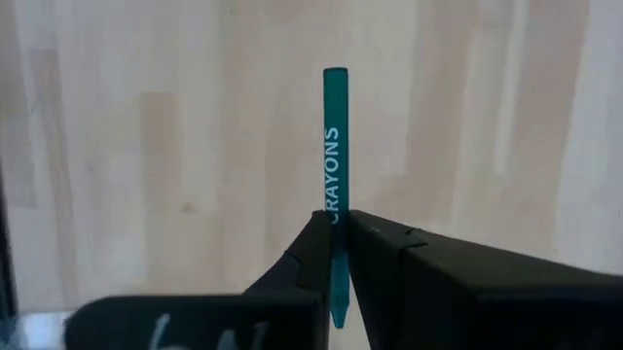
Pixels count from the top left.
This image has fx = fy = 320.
<question>Report the depth value at the spot at column 164, row 310. Answer in a sentence.</question>
<answer>In this image, the depth of the spot at column 164, row 310 is roughly 1.4 inches.</answer>
<question>Report the depth value at the spot at column 350, row 82. Answer in a sentence.</question>
<answer>In this image, the depth of the spot at column 350, row 82 is roughly 11.9 inches.</answer>
<question>Report the depth value at the spot at column 499, row 185. Answer in a sentence.</question>
<answer>In this image, the depth of the spot at column 499, row 185 is roughly 11.6 inches.</answer>
